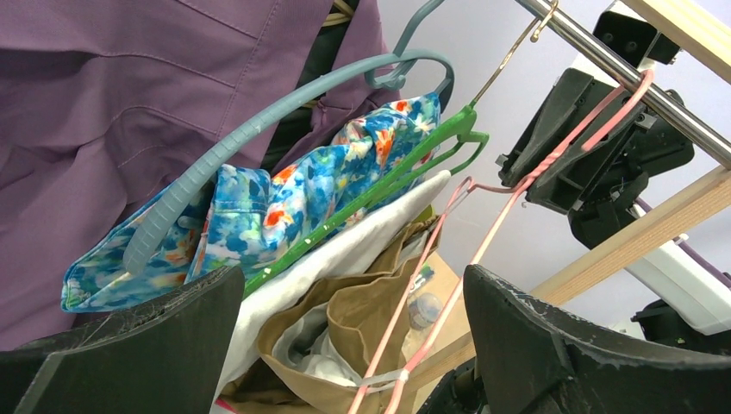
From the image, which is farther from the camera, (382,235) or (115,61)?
(382,235)

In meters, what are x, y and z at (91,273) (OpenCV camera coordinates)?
(-0.183, 0.042, 0.241)

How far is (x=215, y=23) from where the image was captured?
0.239 m

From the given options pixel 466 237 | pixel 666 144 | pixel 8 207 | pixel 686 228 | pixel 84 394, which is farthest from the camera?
pixel 466 237

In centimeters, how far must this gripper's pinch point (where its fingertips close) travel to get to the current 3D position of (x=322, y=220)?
14.7

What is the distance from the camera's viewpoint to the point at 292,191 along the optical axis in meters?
0.261

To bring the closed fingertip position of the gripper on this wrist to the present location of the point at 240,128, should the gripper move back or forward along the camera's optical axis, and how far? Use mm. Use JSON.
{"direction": "forward", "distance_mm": 39}

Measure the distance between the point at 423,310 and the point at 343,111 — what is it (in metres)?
0.502

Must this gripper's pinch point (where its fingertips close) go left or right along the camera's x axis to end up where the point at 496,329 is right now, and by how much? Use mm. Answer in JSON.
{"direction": "right", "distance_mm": 45}

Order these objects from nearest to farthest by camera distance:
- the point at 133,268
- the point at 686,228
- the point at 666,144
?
1. the point at 133,268
2. the point at 686,228
3. the point at 666,144

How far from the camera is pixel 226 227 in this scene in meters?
0.199

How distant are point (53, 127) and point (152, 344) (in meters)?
0.233

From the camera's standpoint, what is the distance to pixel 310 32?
0.873ft

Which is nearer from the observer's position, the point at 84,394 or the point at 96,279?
the point at 84,394

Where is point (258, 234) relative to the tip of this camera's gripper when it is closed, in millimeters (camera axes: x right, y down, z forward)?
(-56, -12, 62)

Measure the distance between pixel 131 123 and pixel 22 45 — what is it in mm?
91

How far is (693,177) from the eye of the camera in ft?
2.212

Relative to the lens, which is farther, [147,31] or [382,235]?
[382,235]

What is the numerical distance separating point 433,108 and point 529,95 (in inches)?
19.06

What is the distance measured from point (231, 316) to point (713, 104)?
2.789 feet

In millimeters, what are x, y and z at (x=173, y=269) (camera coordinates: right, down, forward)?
(-125, 37, 234)

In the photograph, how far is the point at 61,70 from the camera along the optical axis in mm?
216

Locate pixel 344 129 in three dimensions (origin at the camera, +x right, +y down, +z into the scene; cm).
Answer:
(-2.6, -7.9, 36.2)

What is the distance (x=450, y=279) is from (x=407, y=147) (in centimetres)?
58.6

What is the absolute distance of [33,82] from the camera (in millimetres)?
217

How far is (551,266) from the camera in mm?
837

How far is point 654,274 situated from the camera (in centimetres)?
42.6
